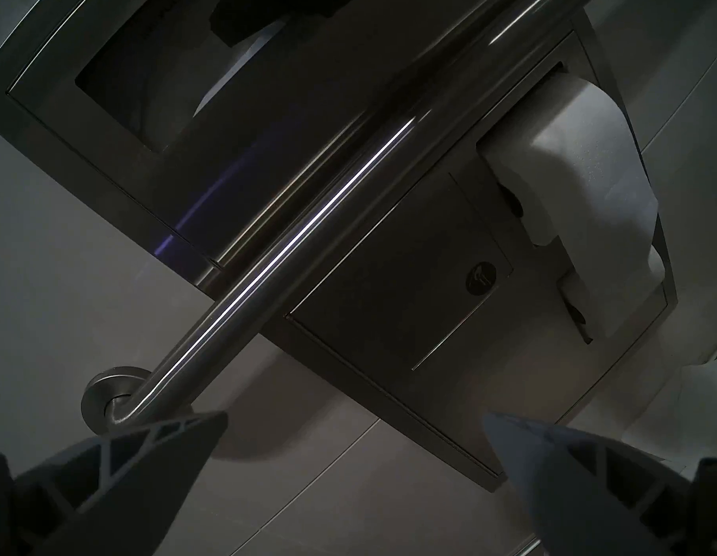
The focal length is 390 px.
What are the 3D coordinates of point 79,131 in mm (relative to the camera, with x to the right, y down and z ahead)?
(-190, -103, 239)

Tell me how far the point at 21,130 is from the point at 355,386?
1.178 feet

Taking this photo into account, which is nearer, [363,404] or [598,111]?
[598,111]

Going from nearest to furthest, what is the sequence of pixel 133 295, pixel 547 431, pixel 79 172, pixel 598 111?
pixel 547 431
pixel 79 172
pixel 133 295
pixel 598 111

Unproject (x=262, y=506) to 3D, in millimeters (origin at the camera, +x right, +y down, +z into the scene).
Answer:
(-114, 273, 423)

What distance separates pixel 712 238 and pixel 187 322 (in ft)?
2.544

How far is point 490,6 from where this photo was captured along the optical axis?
32.3 centimetres

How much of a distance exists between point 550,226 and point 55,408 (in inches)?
18.99

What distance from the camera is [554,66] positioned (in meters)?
0.349

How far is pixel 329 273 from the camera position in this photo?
1.125 feet

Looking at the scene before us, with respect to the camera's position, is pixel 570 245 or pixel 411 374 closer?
pixel 570 245

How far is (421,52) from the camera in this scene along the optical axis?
317 mm

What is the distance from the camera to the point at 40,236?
0.837ft

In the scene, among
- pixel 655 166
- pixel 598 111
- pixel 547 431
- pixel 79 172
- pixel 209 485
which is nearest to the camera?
pixel 547 431

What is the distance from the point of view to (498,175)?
36.0 cm

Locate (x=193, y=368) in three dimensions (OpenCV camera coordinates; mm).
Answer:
(-117, 63, 262)

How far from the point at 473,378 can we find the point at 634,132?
0.344m

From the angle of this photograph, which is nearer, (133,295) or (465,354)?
(133,295)

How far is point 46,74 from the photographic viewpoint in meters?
0.218

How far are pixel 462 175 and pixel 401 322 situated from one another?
0.151 metres

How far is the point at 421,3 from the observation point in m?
0.299

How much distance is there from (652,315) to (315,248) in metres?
0.570

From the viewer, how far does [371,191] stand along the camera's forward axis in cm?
26.5
